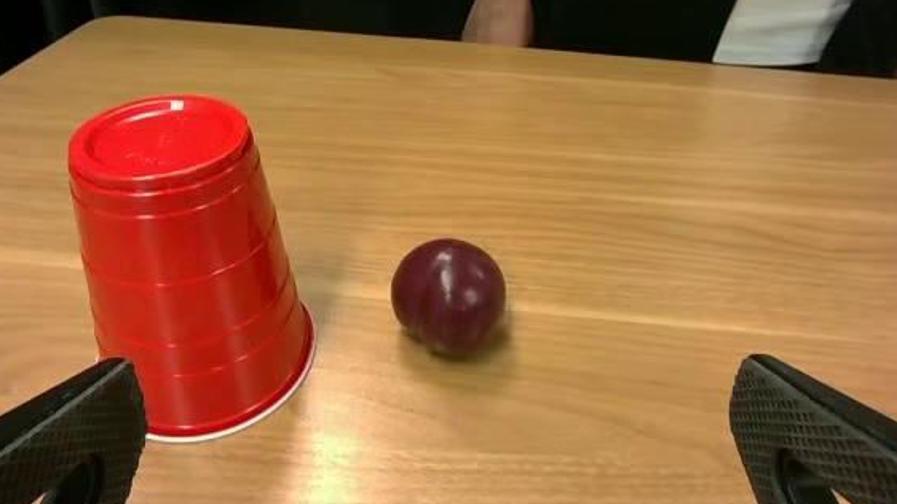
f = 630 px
the cup at (193, 295) aperture needed:
2.8 inches
the cup at (193, 295) long side:
5.3 inches
depth of the cup at (193, 295):
8.8 inches
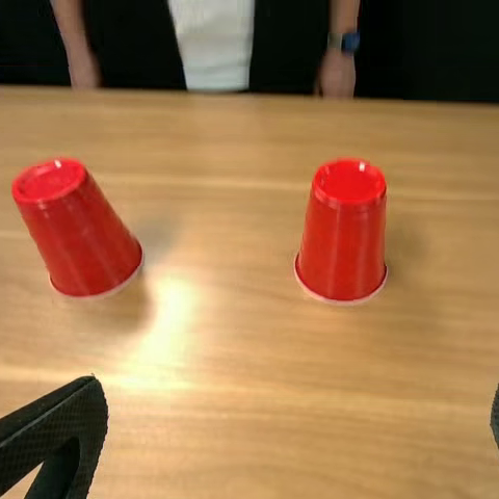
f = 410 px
depth of the cup at (89, 252):
14.8 inches
